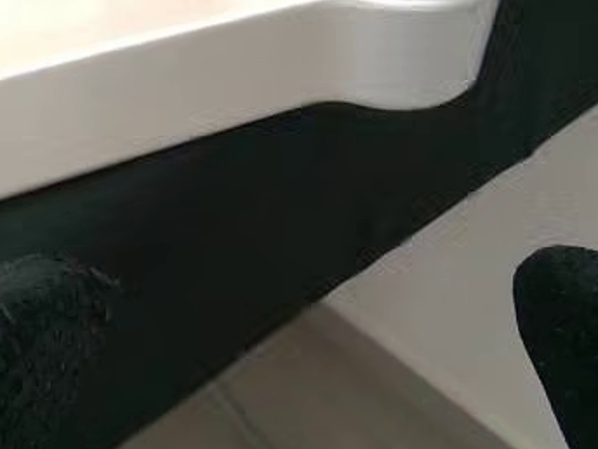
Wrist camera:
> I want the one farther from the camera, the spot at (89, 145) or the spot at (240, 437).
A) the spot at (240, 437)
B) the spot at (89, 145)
A
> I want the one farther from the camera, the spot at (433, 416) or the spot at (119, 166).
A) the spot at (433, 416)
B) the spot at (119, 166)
A
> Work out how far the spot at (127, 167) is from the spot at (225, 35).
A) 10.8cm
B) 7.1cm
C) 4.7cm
C
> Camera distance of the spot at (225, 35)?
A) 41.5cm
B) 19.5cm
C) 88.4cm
B
